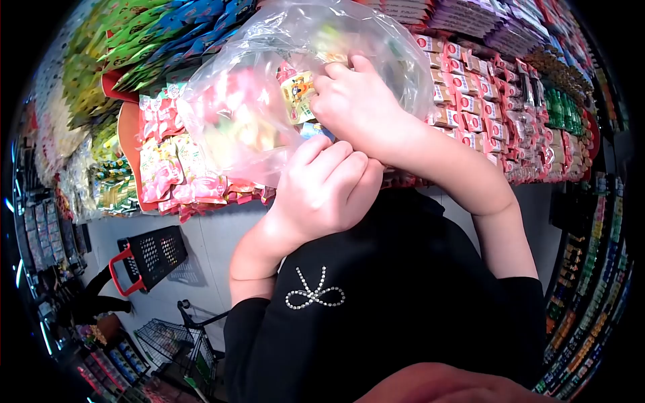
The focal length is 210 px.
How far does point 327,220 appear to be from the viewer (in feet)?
0.477

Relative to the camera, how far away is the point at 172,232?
1.409 meters

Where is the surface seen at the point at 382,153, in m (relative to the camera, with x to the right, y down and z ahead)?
(0.049, -0.045, 0.165)

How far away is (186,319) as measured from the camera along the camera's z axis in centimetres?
141.0

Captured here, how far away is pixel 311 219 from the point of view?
15.1 centimetres

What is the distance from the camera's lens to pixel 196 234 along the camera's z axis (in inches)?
59.30

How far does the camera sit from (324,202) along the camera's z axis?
142mm

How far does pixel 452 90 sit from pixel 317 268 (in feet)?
1.097

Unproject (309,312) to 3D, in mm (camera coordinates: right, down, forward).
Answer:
(-14, 103, 183)

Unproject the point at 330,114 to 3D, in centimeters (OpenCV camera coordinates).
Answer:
(0.5, -7.8, 16.3)

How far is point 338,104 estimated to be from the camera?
15.4 centimetres

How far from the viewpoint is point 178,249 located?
4.638ft

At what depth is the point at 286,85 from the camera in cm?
25.2

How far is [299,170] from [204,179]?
0.218 m
